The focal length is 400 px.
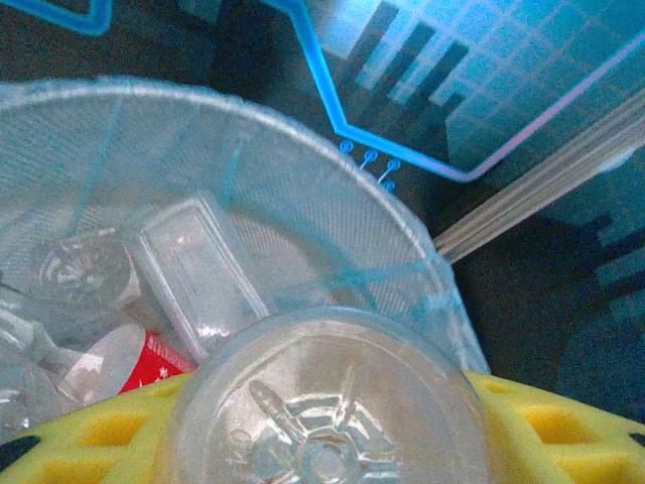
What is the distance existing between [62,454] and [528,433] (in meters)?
0.072

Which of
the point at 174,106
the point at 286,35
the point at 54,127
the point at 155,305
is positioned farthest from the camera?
the point at 286,35

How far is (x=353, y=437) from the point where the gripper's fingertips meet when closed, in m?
0.024

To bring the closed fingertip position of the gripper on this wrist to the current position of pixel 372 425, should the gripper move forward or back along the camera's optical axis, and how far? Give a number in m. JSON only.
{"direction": "back", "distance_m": 0.023}

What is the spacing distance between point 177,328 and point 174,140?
0.104 meters

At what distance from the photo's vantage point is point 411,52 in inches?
15.56

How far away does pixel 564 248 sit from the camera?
50.2 cm

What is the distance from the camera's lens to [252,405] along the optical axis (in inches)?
2.72

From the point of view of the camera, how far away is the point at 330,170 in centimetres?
24.4

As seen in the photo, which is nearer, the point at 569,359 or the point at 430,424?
the point at 430,424

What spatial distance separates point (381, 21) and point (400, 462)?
0.392 meters

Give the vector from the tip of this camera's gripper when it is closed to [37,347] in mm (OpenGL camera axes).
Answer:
(-119, -7, -68)

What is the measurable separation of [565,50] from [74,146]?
0.444 metres

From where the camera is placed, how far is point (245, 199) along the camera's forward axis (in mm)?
270

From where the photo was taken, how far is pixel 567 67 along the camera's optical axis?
1.339 feet

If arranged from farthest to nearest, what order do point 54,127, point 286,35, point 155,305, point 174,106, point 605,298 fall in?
point 605,298, point 286,35, point 155,305, point 174,106, point 54,127

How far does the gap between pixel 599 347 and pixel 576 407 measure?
1.514 ft

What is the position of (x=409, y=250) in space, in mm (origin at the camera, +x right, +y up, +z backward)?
(52, -3, -239)

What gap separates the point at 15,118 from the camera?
0.519 ft

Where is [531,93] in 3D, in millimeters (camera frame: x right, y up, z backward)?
(231, 170, -436)

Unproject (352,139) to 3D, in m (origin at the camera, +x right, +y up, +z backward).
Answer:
(0.035, 0.133, -0.492)

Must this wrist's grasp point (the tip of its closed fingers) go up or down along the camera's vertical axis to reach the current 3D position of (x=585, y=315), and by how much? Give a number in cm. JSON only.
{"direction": "down", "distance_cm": 4.7}

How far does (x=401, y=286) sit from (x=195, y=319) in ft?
0.408

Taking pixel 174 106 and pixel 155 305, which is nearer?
pixel 174 106

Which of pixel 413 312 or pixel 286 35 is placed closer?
pixel 413 312

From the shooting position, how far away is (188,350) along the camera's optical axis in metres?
0.215

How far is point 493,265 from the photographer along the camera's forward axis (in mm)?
599
